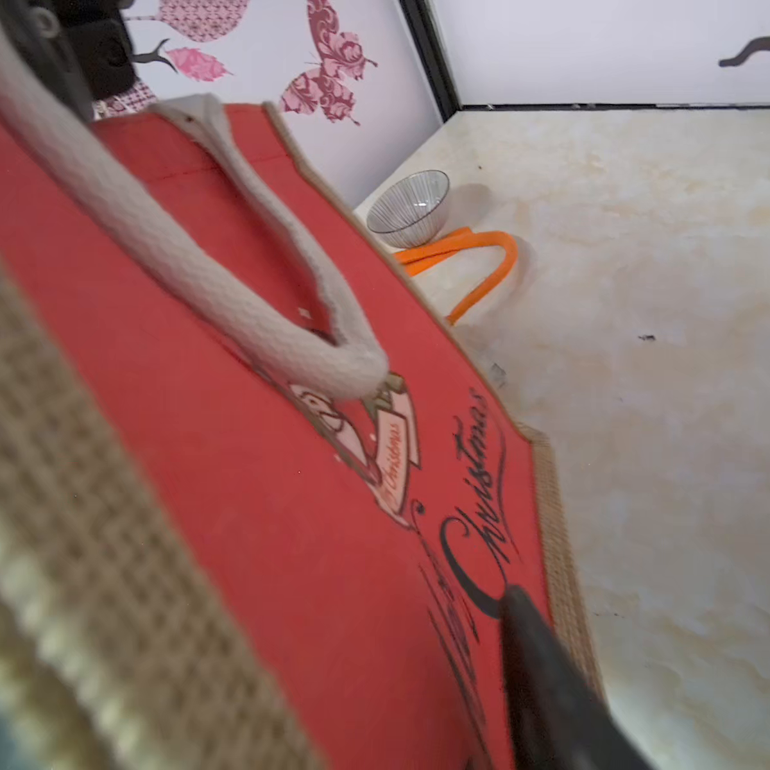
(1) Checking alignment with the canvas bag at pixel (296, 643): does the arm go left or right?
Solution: Easy: left.
